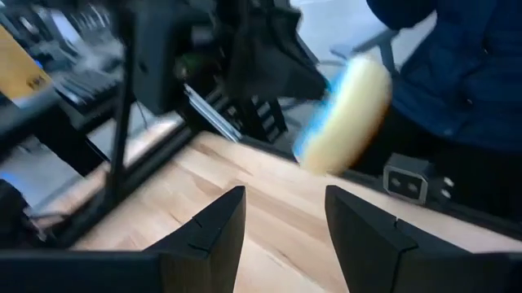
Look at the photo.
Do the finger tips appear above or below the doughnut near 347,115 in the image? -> Below.
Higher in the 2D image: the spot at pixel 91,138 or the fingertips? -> The spot at pixel 91,138.
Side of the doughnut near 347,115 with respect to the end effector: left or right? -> Right.
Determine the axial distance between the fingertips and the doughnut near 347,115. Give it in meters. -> 0.043 meters.
